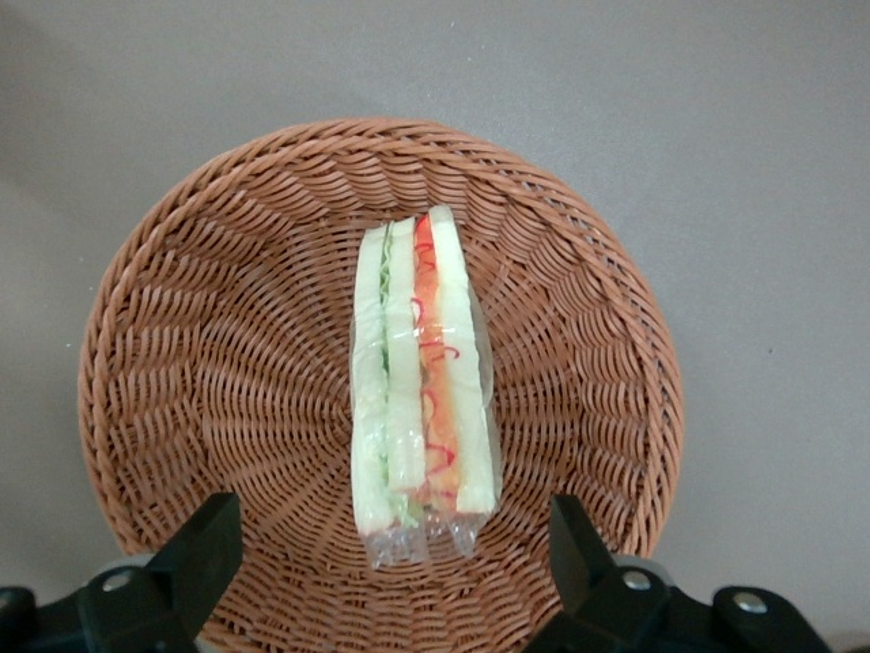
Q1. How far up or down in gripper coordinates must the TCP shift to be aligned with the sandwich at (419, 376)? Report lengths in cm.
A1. Shift 3.0 centimeters up.

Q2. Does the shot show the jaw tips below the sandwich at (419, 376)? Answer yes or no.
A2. Yes.

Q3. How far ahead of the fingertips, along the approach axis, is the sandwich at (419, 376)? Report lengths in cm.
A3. Something like 4.0 centimeters.

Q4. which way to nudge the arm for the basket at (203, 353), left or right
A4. My answer: left.

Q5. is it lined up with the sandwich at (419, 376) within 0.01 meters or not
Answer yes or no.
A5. no

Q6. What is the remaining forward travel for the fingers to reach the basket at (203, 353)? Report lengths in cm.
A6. I'd say 14.0 centimeters.

